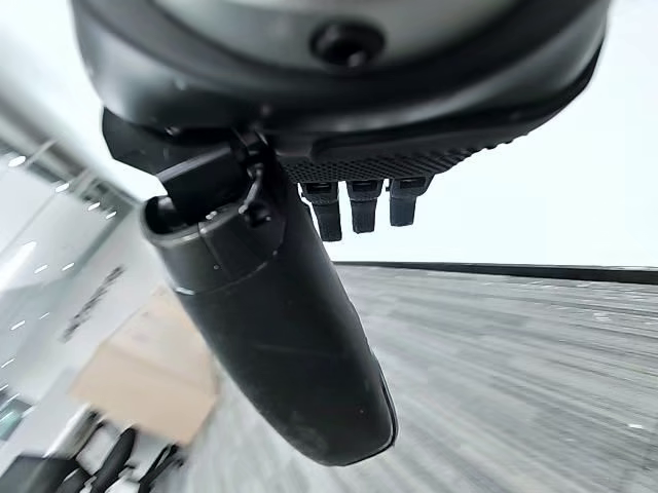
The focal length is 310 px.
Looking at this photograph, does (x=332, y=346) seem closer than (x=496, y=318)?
Yes

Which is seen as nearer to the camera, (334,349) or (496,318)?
(334,349)

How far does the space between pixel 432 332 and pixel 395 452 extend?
36.8 cm

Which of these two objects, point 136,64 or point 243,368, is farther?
point 243,368

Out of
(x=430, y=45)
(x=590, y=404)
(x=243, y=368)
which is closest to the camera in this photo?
(x=430, y=45)

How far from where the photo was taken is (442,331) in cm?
98.2

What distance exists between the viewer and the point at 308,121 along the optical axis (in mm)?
51

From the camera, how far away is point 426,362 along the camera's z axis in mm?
962

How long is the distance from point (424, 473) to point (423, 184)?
0.879 meters

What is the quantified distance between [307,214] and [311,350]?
0.029m

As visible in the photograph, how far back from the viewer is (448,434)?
2.511ft

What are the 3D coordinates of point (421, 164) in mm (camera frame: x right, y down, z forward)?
(21, -22, 72)

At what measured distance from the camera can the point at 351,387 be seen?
7.1cm

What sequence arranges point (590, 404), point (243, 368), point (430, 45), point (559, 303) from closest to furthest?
point (430, 45) < point (243, 368) < point (590, 404) < point (559, 303)

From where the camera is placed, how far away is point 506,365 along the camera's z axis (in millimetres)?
756

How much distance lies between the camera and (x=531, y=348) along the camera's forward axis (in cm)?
73.3

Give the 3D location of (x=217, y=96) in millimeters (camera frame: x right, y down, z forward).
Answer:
(-17, -25, 47)

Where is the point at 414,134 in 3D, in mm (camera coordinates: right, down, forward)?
(15, -21, 54)

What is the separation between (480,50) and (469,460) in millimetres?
862

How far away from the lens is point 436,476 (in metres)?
0.729

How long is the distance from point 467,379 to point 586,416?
271 millimetres

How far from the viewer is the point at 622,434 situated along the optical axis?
517 mm

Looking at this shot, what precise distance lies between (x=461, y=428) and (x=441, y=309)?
15.02 inches
